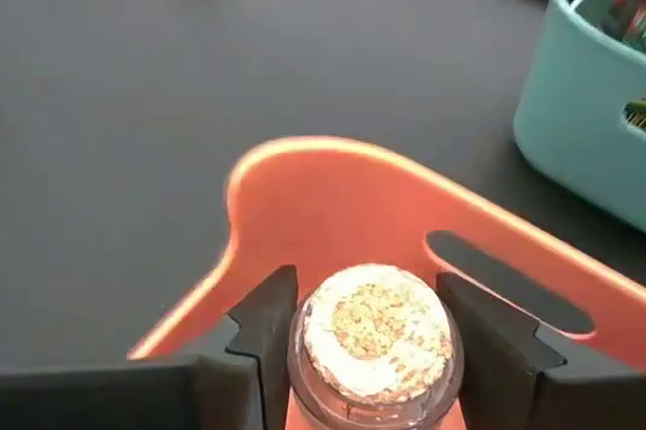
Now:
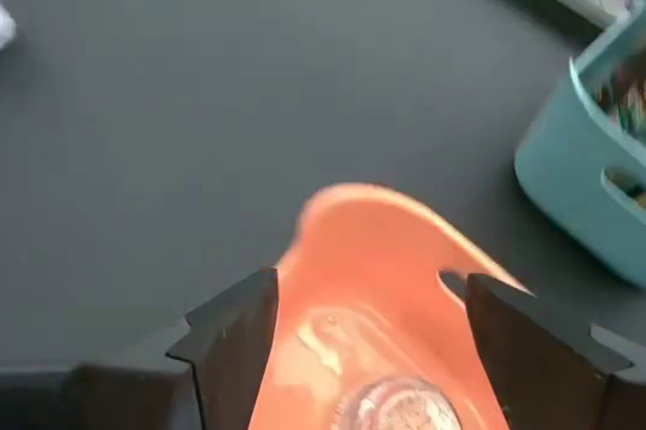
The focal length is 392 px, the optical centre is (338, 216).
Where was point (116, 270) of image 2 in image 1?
[48, 311]
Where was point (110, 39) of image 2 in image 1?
[60, 72]
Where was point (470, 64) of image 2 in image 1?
[451, 46]
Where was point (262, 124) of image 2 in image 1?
[221, 133]
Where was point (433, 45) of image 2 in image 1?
[407, 33]
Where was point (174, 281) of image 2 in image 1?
[116, 317]
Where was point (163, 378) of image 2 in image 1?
on the gripper
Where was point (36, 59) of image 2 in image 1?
out of view
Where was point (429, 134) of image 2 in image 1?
[413, 120]
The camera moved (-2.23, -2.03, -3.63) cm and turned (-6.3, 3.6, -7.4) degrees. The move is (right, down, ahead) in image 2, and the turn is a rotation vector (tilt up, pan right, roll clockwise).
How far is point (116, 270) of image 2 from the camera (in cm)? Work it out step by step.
Match in image 1: (48, 311)
Lens distortion: small
Corrected for the turn = (48, 311) rotated by (6.3, -3.6, 7.4) degrees = (5, 229)
Disparity in x = 5 - 116 = -111 px
Pixels from centre = 5 - 338 = -333 px
Depth = (focal length * move right - pixels from centre * move ahead) / disparity = (392 * (-2.23) - (-333) * (-3.63)) / (-111) = (-874.16 - 1208.79) / (-111) = -2082.95 / (-111) = 18.8 cm
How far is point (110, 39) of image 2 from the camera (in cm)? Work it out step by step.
Match in image 1: (60, 72)
Lens distortion: small
Corrected for the turn = (60, 72) rotated by (6.3, -3.6, 7.4) degrees = (31, -29)
Disparity in x = 31 - 110 = -79 px
Pixels from centre = 31 - 338 = -307 px
Depth = (focal length * move right - pixels from centre * move ahead) / disparity = (392 * (-2.23) - (-307) * (-3.63)) / (-79) = (-874.16 - 1114.41) / (-79) = -1988.57 / (-79) = 25.2 cm
